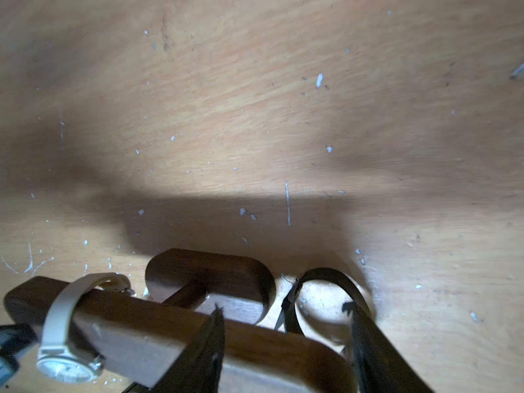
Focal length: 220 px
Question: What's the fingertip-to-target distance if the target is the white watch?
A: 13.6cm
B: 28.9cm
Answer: A: 13.6cm

